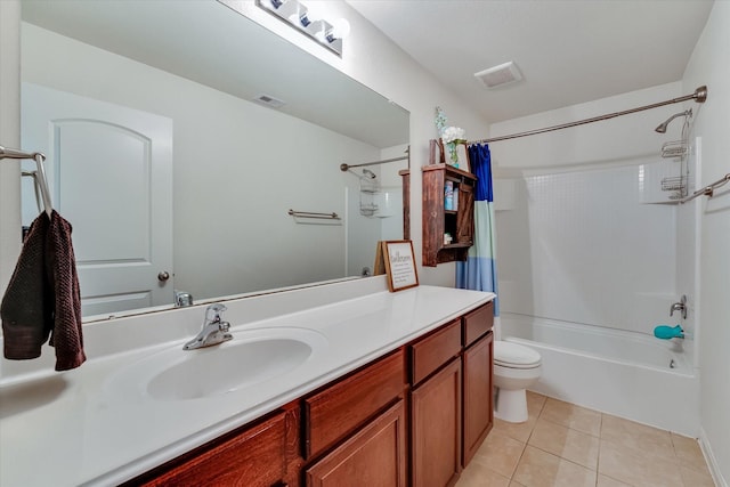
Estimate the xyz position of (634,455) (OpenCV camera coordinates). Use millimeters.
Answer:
(1437, 1130, 1647)

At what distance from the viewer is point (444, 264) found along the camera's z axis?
7.60 feet

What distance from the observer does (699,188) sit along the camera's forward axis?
5.91 feet

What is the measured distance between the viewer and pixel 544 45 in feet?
6.16

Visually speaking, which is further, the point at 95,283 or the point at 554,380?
the point at 554,380

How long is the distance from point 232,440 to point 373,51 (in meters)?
1.88

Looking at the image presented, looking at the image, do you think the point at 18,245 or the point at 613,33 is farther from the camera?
the point at 613,33

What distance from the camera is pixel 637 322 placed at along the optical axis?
248 centimetres

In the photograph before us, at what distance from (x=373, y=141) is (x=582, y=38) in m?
1.39

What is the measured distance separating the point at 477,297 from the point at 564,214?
1784 millimetres

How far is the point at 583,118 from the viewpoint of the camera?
2680mm

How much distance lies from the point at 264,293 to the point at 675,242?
300 centimetres

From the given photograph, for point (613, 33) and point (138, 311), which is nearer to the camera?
point (138, 311)

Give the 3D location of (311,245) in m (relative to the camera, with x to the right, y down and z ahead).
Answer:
(-0.24, 0.01, 1.43)

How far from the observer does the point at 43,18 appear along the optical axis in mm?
783

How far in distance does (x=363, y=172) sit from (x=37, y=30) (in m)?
1.21

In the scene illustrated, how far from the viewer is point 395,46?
1894 millimetres

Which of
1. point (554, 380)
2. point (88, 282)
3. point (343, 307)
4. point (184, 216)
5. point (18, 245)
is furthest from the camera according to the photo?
point (554, 380)

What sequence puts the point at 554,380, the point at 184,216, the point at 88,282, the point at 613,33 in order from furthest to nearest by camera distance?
the point at 554,380 → the point at 613,33 → the point at 184,216 → the point at 88,282

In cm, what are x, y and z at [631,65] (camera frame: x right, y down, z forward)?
(180, -120, 209)

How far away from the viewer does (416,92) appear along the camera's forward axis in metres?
2.06

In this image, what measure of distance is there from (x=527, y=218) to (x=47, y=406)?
3.30m

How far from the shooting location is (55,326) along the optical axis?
638 millimetres
